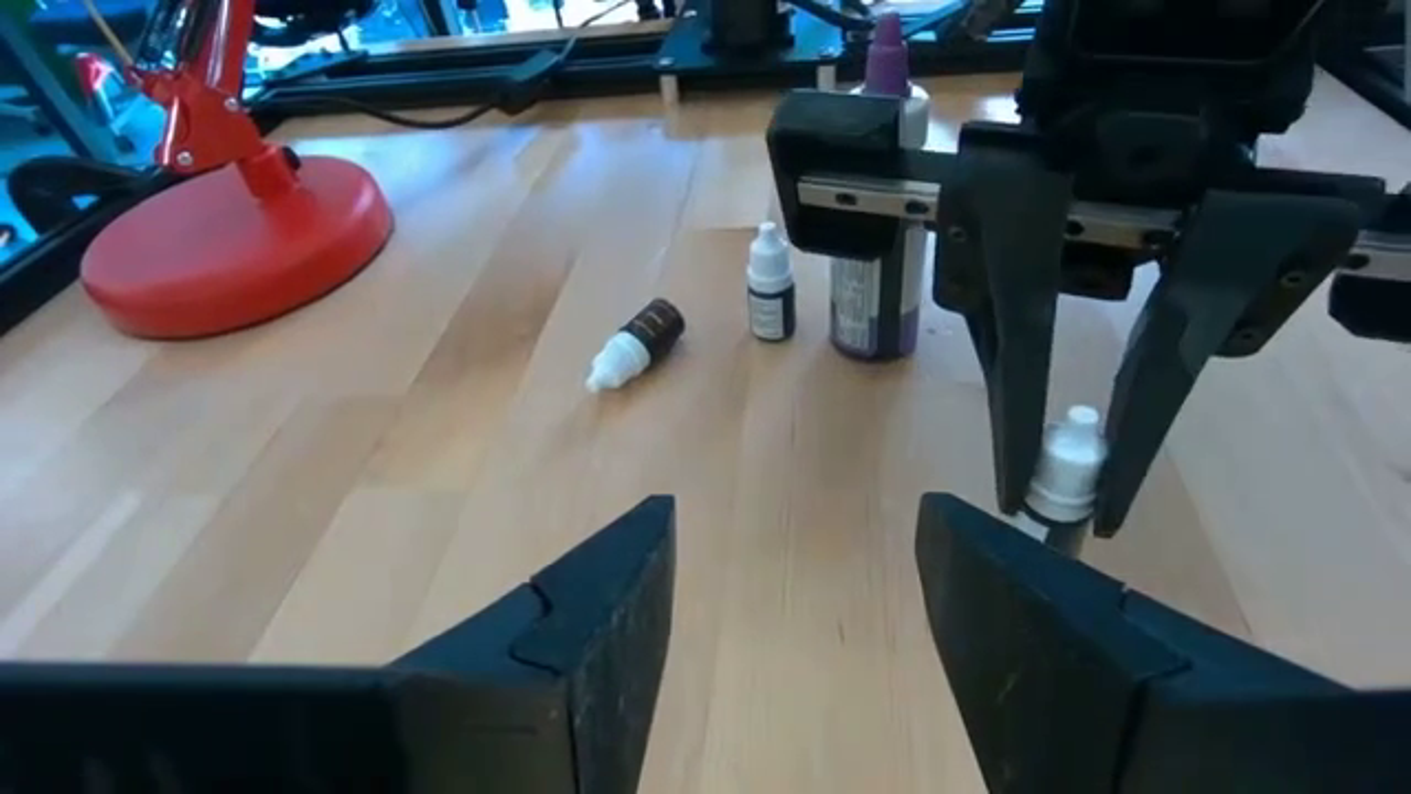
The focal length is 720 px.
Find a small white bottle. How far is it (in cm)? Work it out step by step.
Pixel: (772, 272)
Opposite edges: (771, 223), (771, 340)
Size in pixels = 340 - 223 = 117 px
Physical size: about 4.7 cm
Distance from the camera = focal length * physical size / size in pixels = 720 * 4.7 / 117 = 28.9 cm
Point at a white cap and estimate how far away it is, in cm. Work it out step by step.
Pixel: (1074, 448)
Opposite edges: (1054, 521), (1086, 406)
Size in pixels = sqrt((1086 - 1054)^2 + (521 - 406)^2) = 119 px
Physical size: about 2.7 cm
Distance from the camera = focal length * physical size / size in pixels = 720 * 2.7 / 119 = 16.3 cm
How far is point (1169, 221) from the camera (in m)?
0.178
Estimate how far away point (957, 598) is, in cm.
8.8
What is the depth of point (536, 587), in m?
0.075
